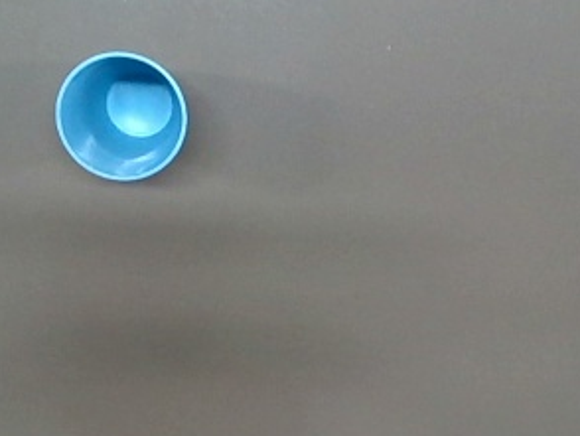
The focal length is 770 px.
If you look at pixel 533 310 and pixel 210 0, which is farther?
pixel 533 310

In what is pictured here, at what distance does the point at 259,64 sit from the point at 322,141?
0.244 ft

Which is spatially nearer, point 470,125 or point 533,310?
point 470,125

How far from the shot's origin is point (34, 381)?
2.012ft

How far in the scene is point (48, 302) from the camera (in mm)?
597

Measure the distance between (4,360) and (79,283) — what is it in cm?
9.1

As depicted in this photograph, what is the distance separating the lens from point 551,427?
0.665m

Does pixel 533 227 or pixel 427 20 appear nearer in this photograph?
pixel 427 20

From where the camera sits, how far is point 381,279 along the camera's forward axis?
2.022ft

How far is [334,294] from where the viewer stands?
616 mm

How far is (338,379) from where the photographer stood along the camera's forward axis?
0.636 m

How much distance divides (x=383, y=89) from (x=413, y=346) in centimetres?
21.2

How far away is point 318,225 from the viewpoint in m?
0.601

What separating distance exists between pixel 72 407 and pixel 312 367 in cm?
20.1

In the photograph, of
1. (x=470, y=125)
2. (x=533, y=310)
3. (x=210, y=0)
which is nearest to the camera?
(x=210, y=0)

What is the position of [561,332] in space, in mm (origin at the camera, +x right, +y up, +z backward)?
(228, -97, -642)

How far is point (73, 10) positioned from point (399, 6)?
0.769ft

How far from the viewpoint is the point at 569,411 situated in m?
0.662

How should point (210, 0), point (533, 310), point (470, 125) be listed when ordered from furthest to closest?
point (533, 310) → point (470, 125) → point (210, 0)

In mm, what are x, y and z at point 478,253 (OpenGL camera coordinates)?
(152, -29, -618)

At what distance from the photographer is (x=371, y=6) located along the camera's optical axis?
1.845ft

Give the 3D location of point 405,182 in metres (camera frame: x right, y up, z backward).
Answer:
(0.090, 0.027, -0.598)

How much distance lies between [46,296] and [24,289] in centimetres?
1.8
